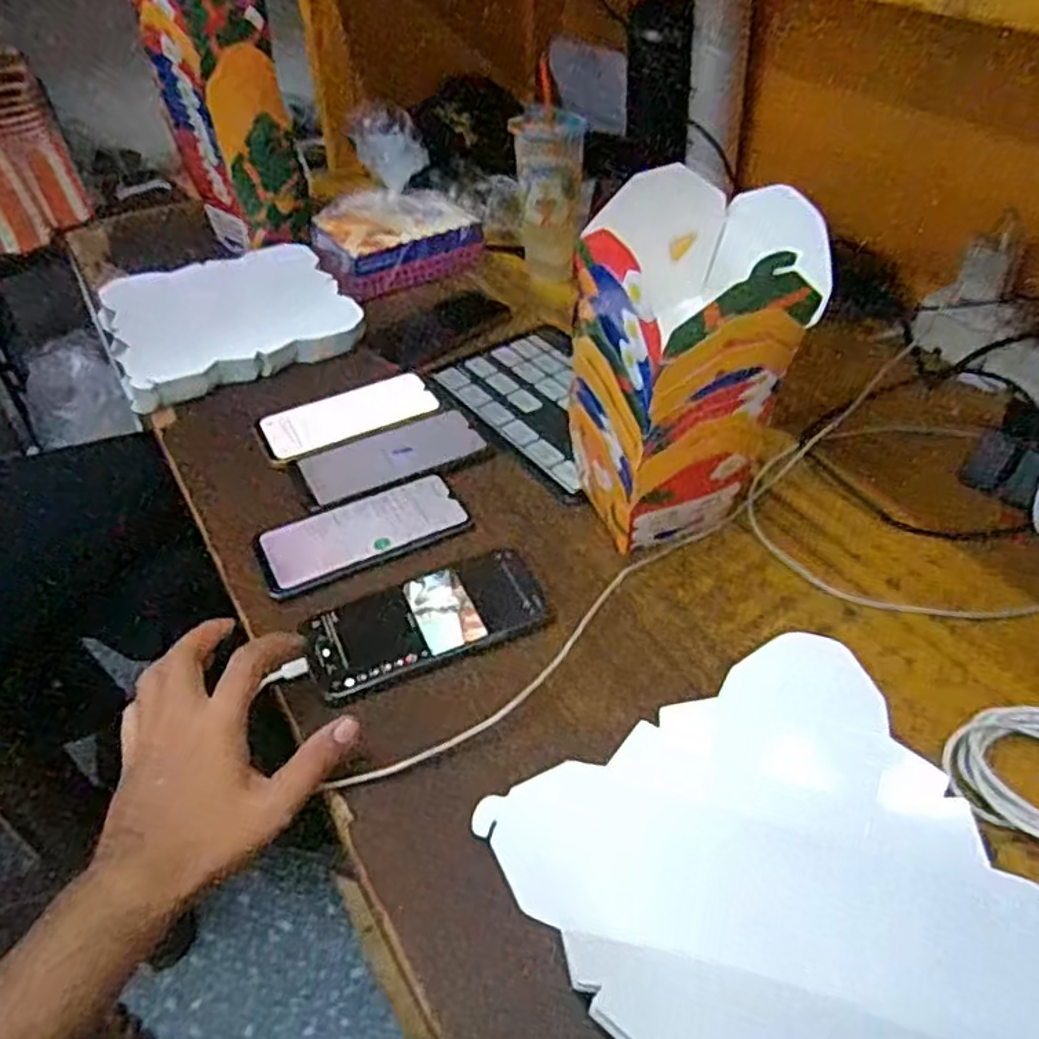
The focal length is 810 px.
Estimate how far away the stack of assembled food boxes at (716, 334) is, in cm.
55.4
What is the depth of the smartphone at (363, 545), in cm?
65.4
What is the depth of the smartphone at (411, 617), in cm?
58.4
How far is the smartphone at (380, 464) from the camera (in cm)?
71.8
